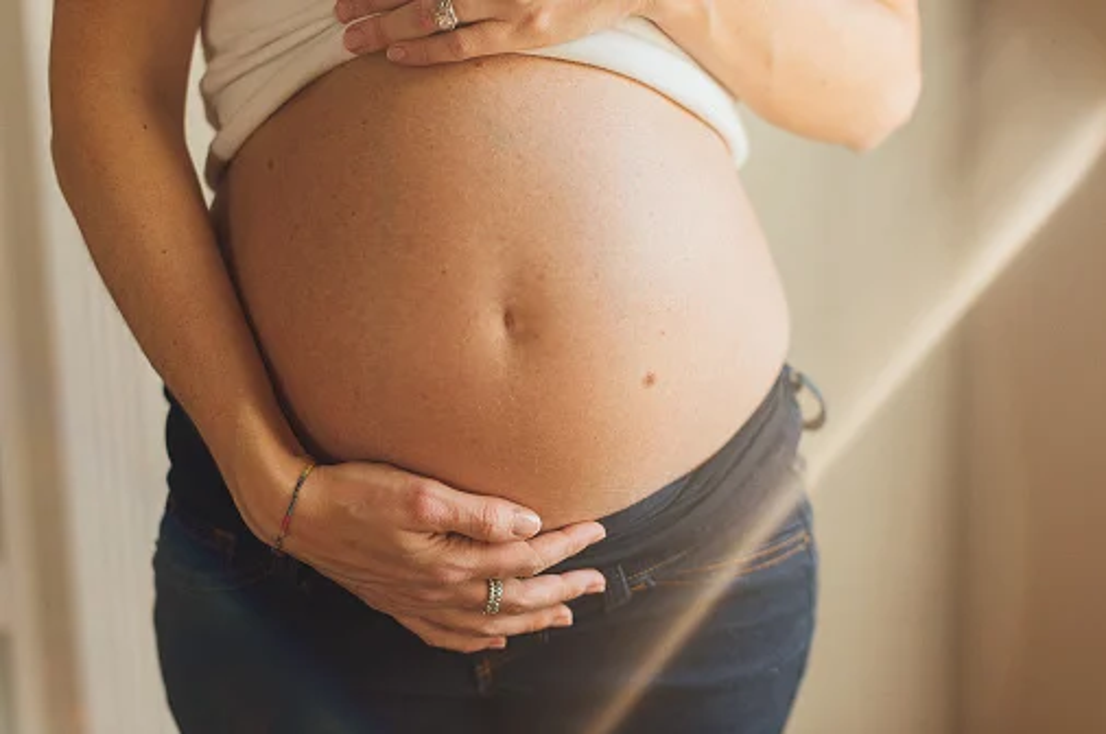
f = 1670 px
Query: What's the camera depth reading for the thin bracelet located at (291, 505) (mm)? A rough figure will do.
Result: 798 mm
